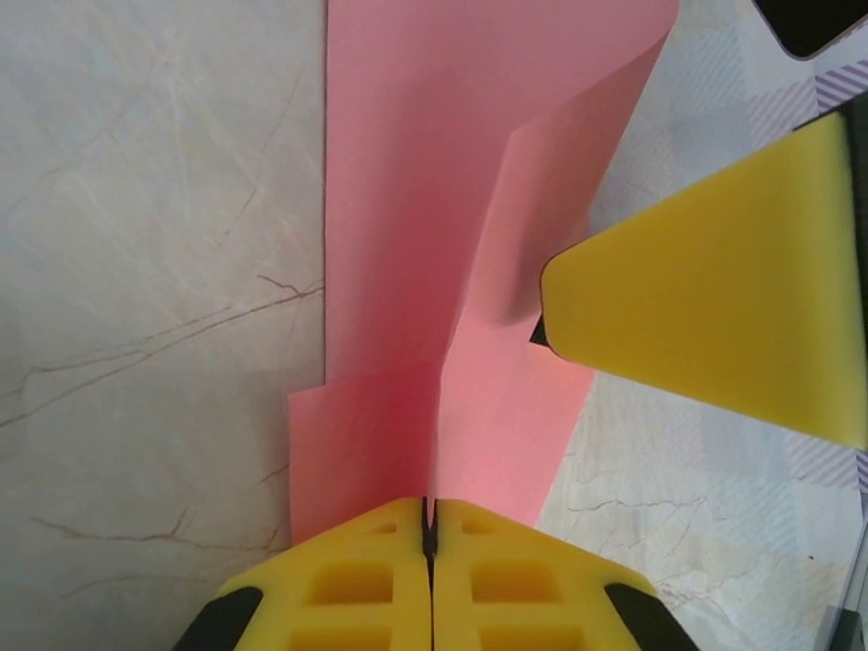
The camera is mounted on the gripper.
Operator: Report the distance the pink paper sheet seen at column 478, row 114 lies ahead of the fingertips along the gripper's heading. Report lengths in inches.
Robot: 2.3 in.
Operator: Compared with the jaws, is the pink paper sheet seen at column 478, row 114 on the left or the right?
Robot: Right.
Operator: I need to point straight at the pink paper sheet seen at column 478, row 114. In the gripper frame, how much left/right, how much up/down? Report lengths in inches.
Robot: Right: 0.4 in, then up: 2.5 in.
